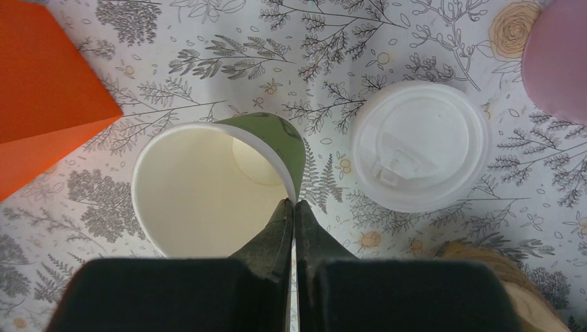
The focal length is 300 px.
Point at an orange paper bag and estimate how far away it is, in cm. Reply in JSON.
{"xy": [57, 105], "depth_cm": 22.6}
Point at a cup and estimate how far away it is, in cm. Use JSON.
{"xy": [219, 169], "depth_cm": 20.8}
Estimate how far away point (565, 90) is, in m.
0.192
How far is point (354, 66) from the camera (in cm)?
24.3
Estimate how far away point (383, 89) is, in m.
0.224
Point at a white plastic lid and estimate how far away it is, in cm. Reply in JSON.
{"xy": [421, 131], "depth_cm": 21.2}
